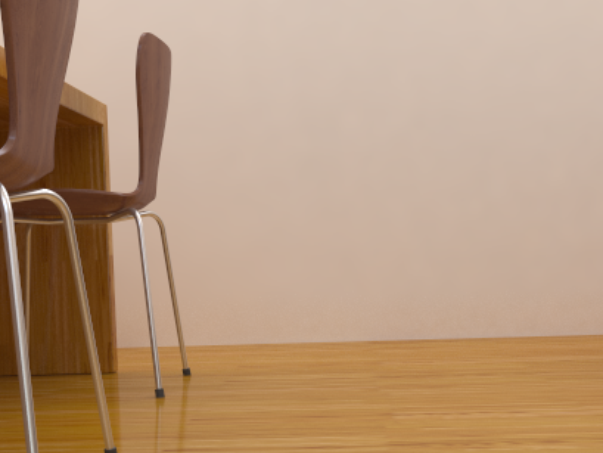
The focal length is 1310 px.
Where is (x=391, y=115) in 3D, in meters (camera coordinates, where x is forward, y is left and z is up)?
(3.69, -0.25, 0.30)

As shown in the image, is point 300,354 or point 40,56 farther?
point 300,354

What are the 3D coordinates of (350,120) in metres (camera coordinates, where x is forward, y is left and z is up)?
(3.69, -0.13, 0.29)

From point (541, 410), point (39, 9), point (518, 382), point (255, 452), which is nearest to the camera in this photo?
point (39, 9)

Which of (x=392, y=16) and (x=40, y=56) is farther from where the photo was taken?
(x=392, y=16)

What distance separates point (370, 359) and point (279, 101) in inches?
36.1

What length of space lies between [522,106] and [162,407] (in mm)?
1759

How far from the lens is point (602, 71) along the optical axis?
3.67m

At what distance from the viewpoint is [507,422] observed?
1.97m

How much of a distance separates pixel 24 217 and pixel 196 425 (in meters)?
0.75

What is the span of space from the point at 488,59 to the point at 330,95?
0.44 meters

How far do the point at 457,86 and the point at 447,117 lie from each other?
0.09 m

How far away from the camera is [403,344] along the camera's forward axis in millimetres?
3518

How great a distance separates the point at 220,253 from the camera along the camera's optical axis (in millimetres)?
3699

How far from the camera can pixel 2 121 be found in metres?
2.80

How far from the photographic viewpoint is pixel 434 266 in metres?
3.68

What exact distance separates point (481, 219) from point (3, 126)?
141 centimetres

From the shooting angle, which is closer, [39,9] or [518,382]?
[39,9]

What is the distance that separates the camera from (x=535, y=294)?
3.67 meters

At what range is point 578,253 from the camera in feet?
12.0

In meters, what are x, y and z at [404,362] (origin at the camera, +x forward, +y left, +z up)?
(3.01, -0.24, -0.31)

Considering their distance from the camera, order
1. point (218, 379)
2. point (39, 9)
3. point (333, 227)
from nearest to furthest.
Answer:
point (39, 9) → point (218, 379) → point (333, 227)

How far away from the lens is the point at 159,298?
370 centimetres
